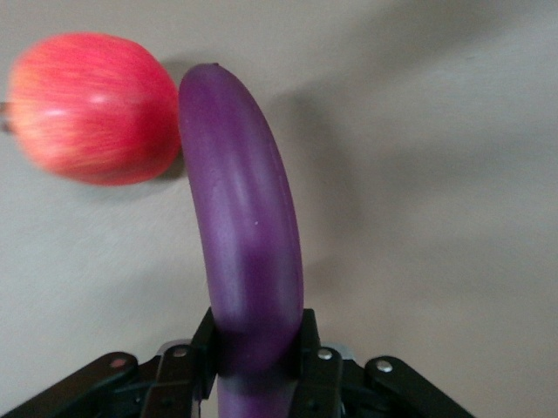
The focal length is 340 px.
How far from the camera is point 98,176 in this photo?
162 millimetres

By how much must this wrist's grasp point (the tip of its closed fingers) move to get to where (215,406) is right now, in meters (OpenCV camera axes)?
(-0.030, 0.056, 0.040)

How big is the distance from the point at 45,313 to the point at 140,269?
0.243 feet

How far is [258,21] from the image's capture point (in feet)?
0.64

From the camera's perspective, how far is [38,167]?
0.21 metres

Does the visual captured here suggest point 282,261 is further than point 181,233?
No

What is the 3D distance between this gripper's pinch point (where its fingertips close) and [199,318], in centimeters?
6.4

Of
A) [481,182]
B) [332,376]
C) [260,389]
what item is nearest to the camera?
[332,376]

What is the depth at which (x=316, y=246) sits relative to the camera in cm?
20.2

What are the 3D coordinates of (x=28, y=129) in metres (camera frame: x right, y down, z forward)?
(-0.107, -0.035, 0.141)

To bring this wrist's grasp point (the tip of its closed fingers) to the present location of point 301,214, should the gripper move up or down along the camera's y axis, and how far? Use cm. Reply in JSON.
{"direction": "up", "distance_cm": 6.1}

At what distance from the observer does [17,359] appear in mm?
226

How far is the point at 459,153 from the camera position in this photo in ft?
0.63

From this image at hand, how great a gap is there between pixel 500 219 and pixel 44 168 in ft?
0.78

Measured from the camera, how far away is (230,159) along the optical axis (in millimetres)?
112

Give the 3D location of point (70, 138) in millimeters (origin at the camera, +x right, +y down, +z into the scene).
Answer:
(-90, -32, 143)

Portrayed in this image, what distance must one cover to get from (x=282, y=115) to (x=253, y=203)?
0.10m

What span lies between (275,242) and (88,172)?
4.03 inches

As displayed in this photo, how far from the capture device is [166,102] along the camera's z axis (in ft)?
0.50

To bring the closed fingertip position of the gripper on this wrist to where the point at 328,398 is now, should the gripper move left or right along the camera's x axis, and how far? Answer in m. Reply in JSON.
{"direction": "right", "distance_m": 0.023}

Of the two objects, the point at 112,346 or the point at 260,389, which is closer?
the point at 260,389

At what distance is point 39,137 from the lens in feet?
0.47

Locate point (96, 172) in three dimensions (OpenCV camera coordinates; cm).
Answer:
(-8.8, -1.9, 15.9)

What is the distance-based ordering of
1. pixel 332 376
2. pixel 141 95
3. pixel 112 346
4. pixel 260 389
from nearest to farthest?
pixel 332 376 < pixel 260 389 < pixel 141 95 < pixel 112 346

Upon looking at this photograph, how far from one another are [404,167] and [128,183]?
15.5cm

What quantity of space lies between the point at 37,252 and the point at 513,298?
29.7cm

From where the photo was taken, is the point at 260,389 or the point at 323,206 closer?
the point at 260,389
